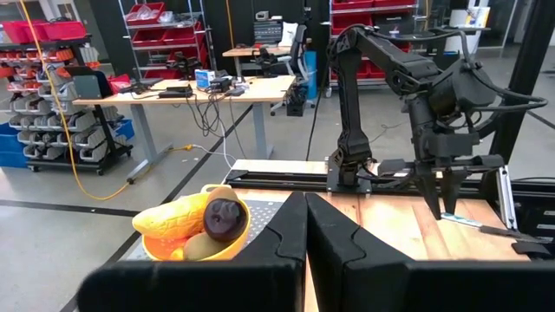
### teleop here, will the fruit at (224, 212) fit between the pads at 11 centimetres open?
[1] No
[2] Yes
[2] Yes

